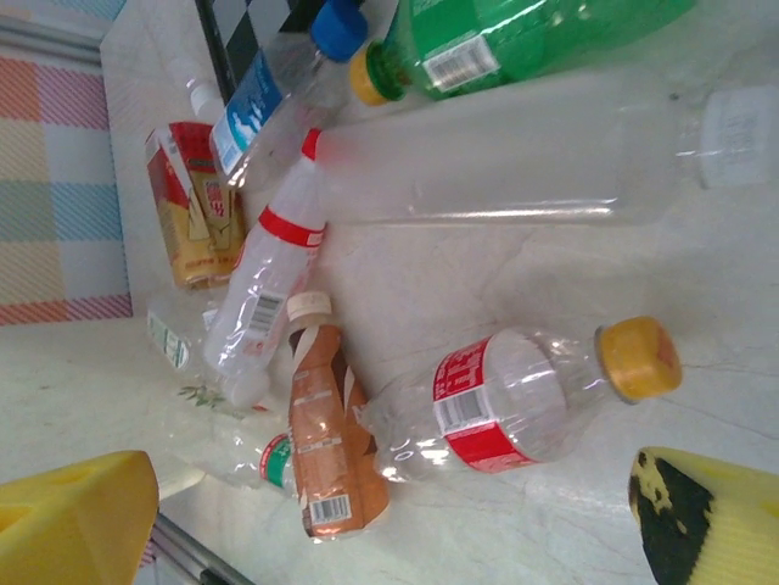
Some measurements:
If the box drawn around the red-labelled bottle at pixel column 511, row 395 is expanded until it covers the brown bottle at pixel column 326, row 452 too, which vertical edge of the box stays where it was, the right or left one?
right
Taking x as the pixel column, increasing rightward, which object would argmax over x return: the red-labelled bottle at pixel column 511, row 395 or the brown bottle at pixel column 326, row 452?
the red-labelled bottle
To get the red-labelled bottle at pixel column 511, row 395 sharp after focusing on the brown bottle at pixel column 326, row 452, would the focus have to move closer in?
yes
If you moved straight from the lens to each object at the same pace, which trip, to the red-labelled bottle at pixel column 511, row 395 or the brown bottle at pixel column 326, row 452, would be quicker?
the red-labelled bottle
